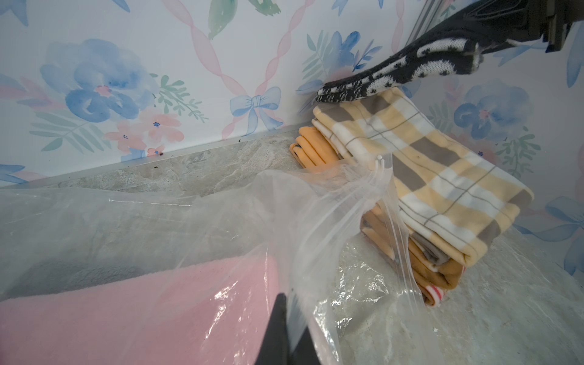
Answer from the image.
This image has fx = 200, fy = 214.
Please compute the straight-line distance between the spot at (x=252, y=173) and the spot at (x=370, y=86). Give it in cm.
Around 30.4 centimeters.
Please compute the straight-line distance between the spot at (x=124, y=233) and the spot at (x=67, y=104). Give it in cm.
Around 23.7 centimeters.
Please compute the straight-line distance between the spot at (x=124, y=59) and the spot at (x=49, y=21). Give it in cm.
Around 8.7 centimeters.
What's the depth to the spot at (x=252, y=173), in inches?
Around 18.9 inches.
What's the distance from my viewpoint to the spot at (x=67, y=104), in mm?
Around 362 millimeters.
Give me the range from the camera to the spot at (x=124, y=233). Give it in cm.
Around 35.9 centimeters.
